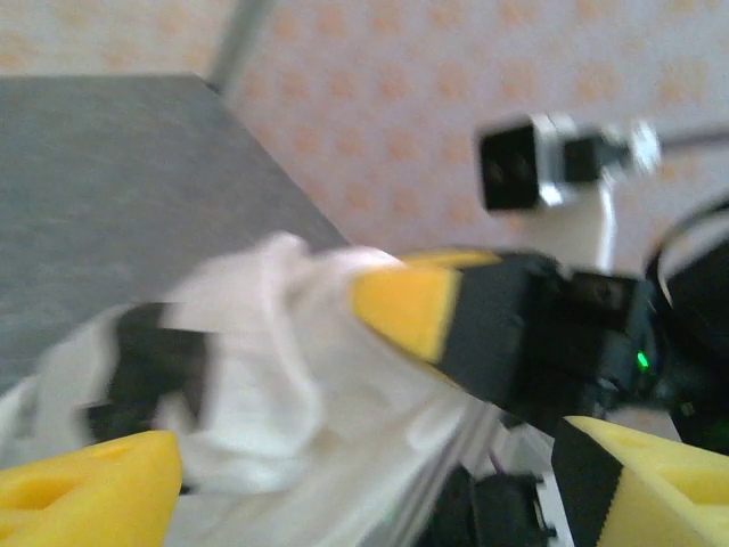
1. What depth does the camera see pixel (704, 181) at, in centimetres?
It's about 53.6 cm away.
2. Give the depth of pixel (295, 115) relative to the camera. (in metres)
Close to 0.792 m.
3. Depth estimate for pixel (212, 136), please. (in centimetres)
Estimated at 71.5 cm.
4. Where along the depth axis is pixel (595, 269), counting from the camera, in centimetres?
Approximately 17.9 cm.
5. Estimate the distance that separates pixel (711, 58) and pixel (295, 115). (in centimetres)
I get 58.7 cm.
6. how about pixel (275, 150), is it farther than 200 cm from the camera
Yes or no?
No
